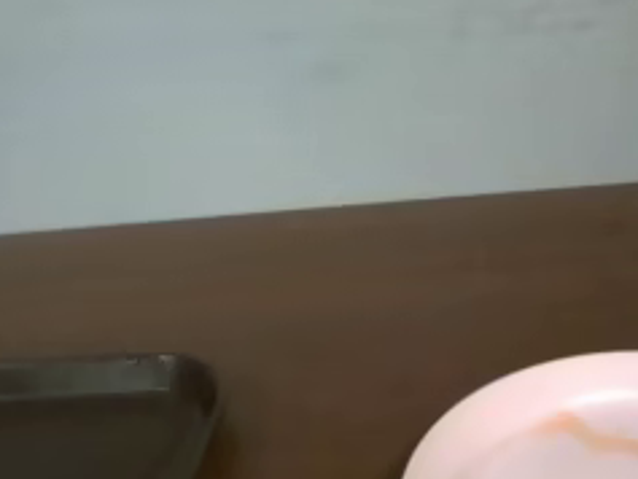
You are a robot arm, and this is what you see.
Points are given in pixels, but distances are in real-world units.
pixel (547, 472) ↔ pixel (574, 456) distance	14 mm
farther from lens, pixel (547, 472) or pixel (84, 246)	Pixel (84, 246)
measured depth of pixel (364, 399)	417 mm
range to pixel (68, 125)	641 mm
